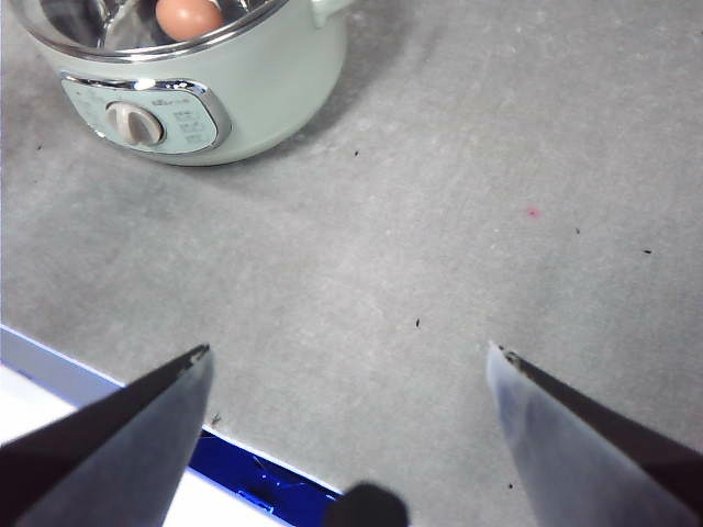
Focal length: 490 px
Compute the distance along the gripper's forward axis from the finger tips to the pot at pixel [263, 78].
A. 280 millimetres B. 602 millimetres
A
Alignment to the egg, two components please: lateral and vertical.
A. 144 millimetres left; 113 millimetres up B. 144 millimetres left; 113 millimetres down C. 144 millimetres right; 113 millimetres up D. 144 millimetres right; 113 millimetres down
A
For the pot, what's the left/right correction for the gripper?
A. 71 millimetres left B. 71 millimetres right
A
If we only count the gripper's forward direction, how far is the egg from the fingertips?
A. 358 millimetres B. 202 millimetres
A
